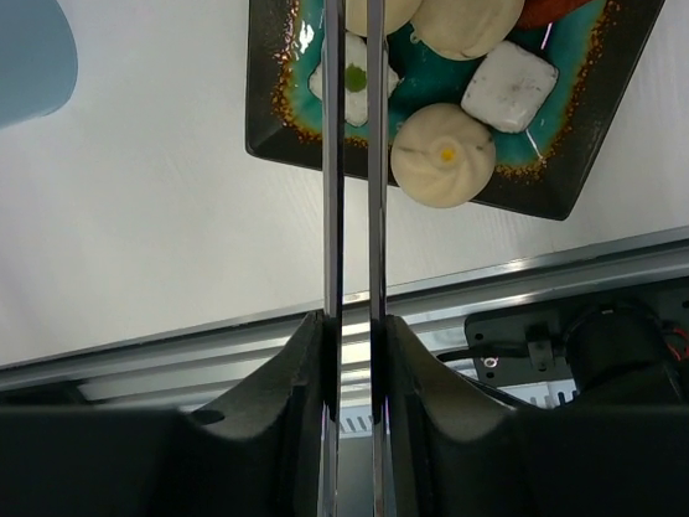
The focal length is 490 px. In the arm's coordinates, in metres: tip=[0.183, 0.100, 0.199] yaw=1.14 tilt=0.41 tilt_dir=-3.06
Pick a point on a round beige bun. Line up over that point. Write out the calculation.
Round beige bun: pixel (444, 158)
Going straight down, the gripper lands at: (411, 172)
Error right in the image: about 0.017 m
Error up in the image: about 0.009 m
Image right, in the arm's axes = (cos(yaw), sin(yaw)) = (cos(1.14), sin(1.14)) = (0.418, 0.909)
Image up, in the arm's axes = (-sin(yaw), cos(yaw)) = (-0.909, 0.418)
Move = error right * image right + error up * image up = 0.017 * (0.418, 0.909) + 0.009 * (-0.909, 0.418) = (-0.001, 0.019) m
Goal = tip + move = (0.183, 0.100) + (-0.001, 0.019) = (0.182, 0.119) m
Distance to move = sqrt((-0.001)^2 + 0.019^2) = 0.019 m
Lined up already (within 0.02 m)? 0.019 < 0.02, so yes
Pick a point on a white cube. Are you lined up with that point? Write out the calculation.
White cube: pixel (512, 82)
Going straight down, the gripper lands at: (411, 172)
Error right in the image: about 0.049 m
Error up in the image: about 0.047 m
Image right, in the arm's axes = (cos(yaw), sin(yaw)) = (cos(1.14), sin(1.14)) = (0.418, 0.909)
Image up, in the arm's axes = (-sin(yaw), cos(yaw)) = (-0.909, 0.418)
Move = error right * image right + error up * image up = 0.049 * (0.418, 0.909) + 0.047 * (-0.909, 0.418) = (-0.022, 0.064) m
Goal = tip + move = (0.183, 0.100) + (-0.022, 0.064) = (0.161, 0.164) m
Distance to move = sqrt((-0.022)^2 + 0.064^2) = 0.068 m
Lined up (within 0.02 m)? 0.068 >= 0.02, so no
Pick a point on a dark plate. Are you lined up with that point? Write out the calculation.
Dark plate: pixel (595, 45)
Going straight down, the gripper lands at: (411, 172)
Error right in the image: about 0.089 m
Error up in the image: about 0.064 m
Image right, in the arm's axes = (cos(yaw), sin(yaw)) = (cos(1.14), sin(1.14)) = (0.418, 0.909)
Image up, in the arm's axes = (-sin(yaw), cos(yaw)) = (-0.909, 0.418)
Move = error right * image right + error up * image up = 0.089 * (0.418, 0.909) + 0.064 * (-0.909, 0.418) = (-0.021, 0.108) m
Goal = tip + move = (0.183, 0.100) + (-0.021, 0.108) = (0.162, 0.208) m
Distance to move = sqrt((-0.021)^2 + 0.108^2) = 0.110 m
Lined up (within 0.02 m)? 0.110 >= 0.02, so no
